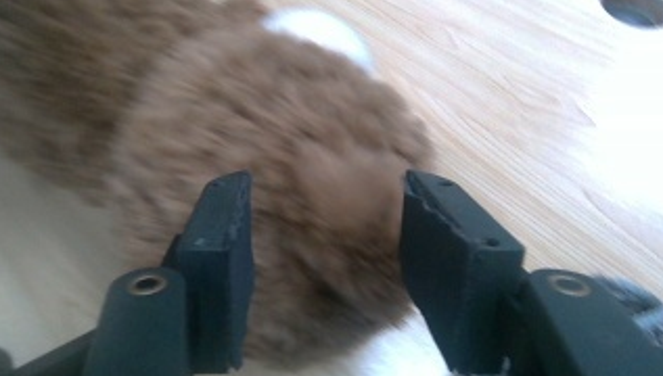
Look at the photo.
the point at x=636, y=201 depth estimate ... 10.4 inches
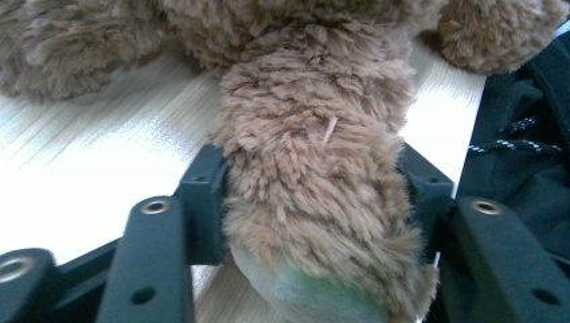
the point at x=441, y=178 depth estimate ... 2.9 inches
